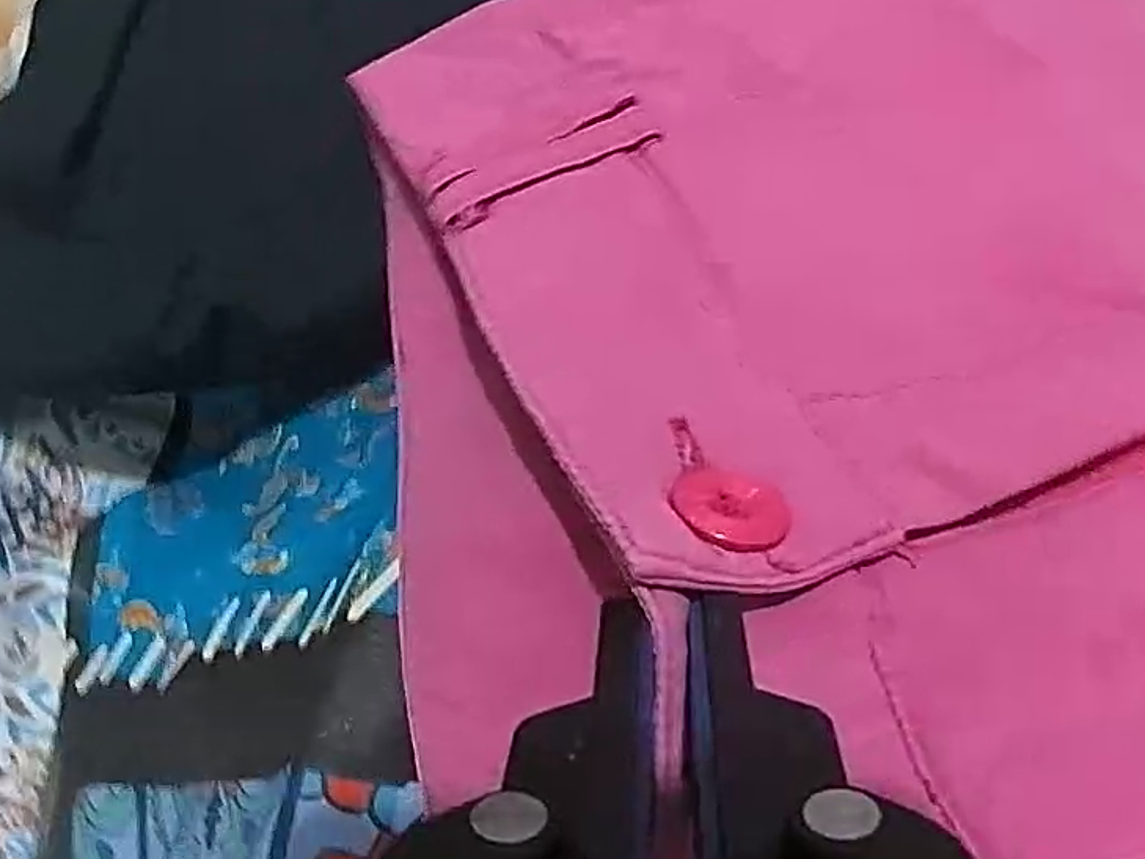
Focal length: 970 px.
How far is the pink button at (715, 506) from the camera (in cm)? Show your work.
True span ≈ 1.7 cm
Endpoints: (669, 494), (790, 527)
Span in pixels = √((790 − 669)² + (527 − 494)²) = 125 px
Distance = focal length × true span ÷ span in pixels = 970 × 1.7 ÷ 125 = 13.2 cm
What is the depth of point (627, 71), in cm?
20.6
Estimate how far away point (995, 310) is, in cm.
16.4
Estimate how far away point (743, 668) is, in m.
0.102
